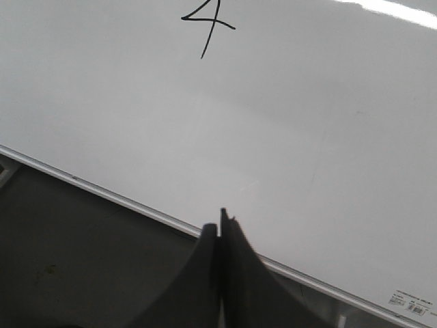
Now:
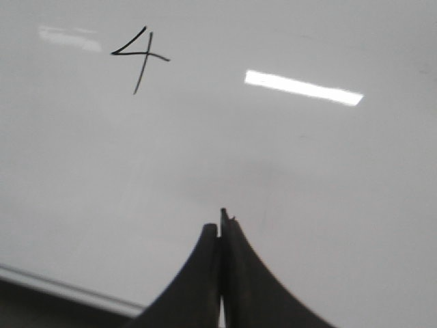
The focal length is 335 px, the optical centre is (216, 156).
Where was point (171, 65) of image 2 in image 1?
[236, 33]
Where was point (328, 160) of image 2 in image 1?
[378, 137]
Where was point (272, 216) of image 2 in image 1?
[316, 180]
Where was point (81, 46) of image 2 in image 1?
[155, 9]
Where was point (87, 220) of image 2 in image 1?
[156, 162]
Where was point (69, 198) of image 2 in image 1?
[142, 143]
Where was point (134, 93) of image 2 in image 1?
[201, 57]
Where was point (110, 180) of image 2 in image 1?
[176, 132]
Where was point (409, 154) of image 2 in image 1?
out of view
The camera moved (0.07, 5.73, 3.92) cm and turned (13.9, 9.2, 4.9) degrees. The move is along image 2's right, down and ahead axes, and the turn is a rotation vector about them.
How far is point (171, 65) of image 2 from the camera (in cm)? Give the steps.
In image 1: (236, 33)
Lens distortion: small
With the camera's turn undone = (236, 33) rotated by (-13.9, -9.2, -4.9) degrees = (176, 120)
Parallax in y = 120 - 65 = 55 px
Pixels from centre = 120 - 156 = -36 px
Depth = (focal length * move down - pixels from centre * move ahead) / parallax = (335 * 5.73 - (-36) * 3.92) / 55 = (1919.55 - (-141.12)) / 55 = 2060.67 / 55 = 37.5 cm
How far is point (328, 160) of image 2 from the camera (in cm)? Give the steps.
In image 1: (378, 137)
Lens distortion: small
With the camera's turn undone = (378, 137) rotated by (-13.9, -9.2, -4.9) degrees = (318, 207)
Parallax in y = 207 - 160 = 47 px
Pixels from centre = 207 - 156 = 51 px
Depth = (focal length * move down - pixels from centre * move ahead) / parallax = (335 * 5.73 - 51 * 3.92) / 47 = (1919.55 - 199.92) / 47 = 1719.63 / 47 = 36.6 cm
